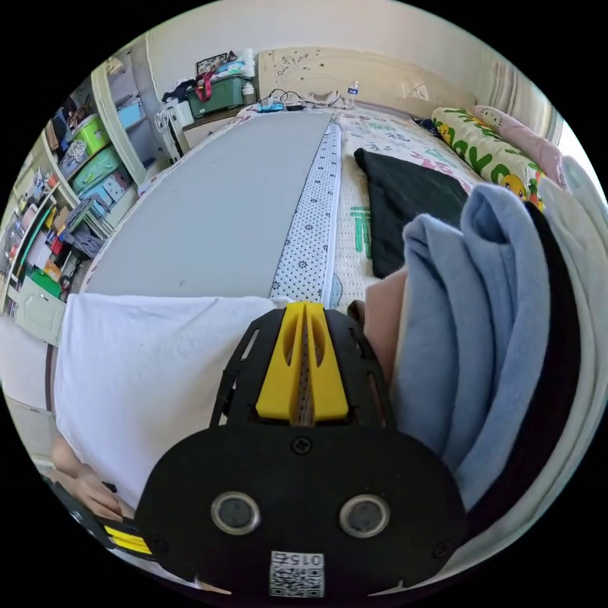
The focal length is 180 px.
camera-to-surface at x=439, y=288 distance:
10.7 cm
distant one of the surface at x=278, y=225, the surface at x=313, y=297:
The surface at x=278, y=225
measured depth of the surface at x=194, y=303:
26.7 cm
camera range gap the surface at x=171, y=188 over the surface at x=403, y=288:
31.0 cm
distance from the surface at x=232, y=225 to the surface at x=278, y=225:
10.4 cm
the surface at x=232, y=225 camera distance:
34.6 cm
